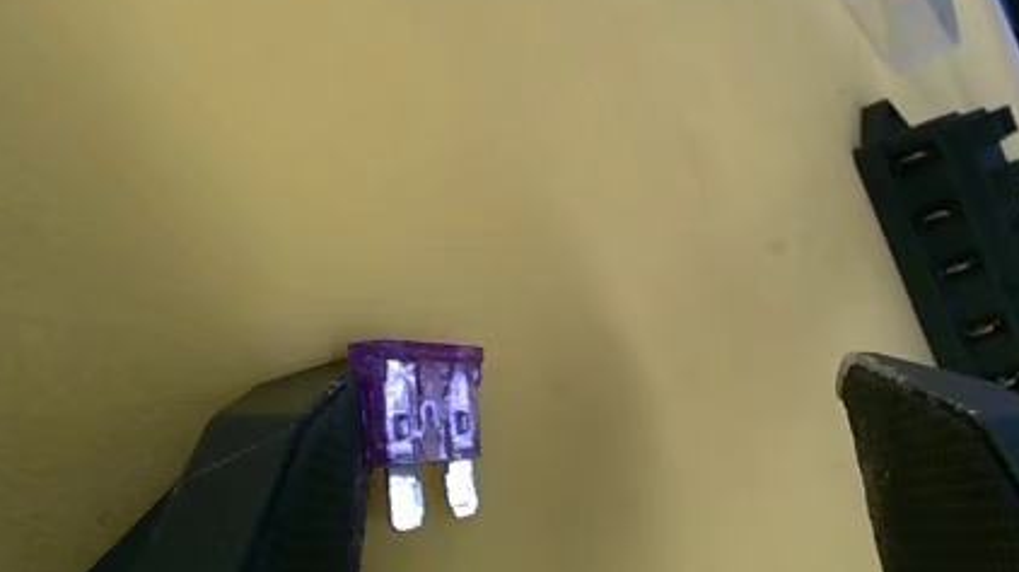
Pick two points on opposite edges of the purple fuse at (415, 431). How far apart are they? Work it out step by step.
True size ≈ 1.9 cm
Endpoints: (415, 341), (415, 527)
Apparent size = 527 − 341 = 186 px
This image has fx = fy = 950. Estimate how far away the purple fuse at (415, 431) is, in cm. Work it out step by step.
Distance from the camera = focal length × true size / apparent size = 950 × 1.9 / 186 = 9.7 cm
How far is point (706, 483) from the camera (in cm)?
14.0
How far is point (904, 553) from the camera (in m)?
0.085
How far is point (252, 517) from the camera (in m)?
0.063
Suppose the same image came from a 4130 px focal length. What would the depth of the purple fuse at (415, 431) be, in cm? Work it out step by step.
Distance from the camera = focal length × true size / apparent size = 4130 × 1.9 / 186 = 42.2 cm
